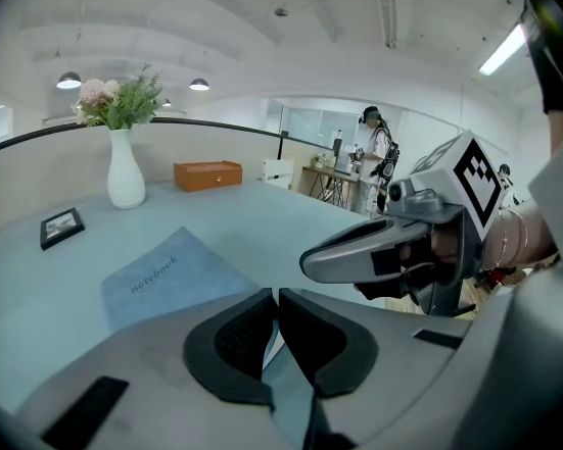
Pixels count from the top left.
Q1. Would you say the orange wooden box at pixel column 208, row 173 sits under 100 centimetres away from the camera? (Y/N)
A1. Y.

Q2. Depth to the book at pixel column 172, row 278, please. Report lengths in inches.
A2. 6.9 inches.

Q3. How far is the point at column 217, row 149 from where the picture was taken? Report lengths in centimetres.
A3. 69.6 centimetres.

